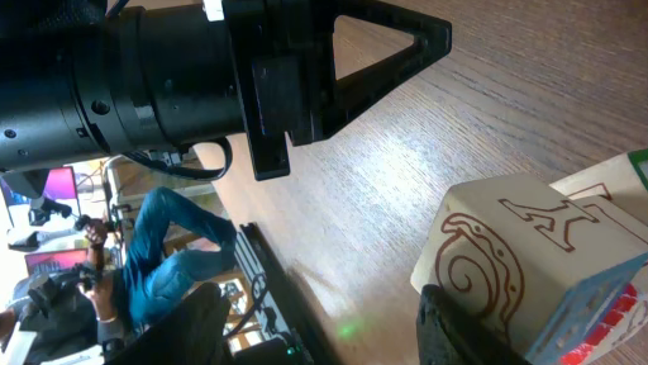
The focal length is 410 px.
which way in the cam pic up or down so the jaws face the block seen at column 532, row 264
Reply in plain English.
In the camera picture, the vertical way to aim at the block seen at column 532, row 264 is up.

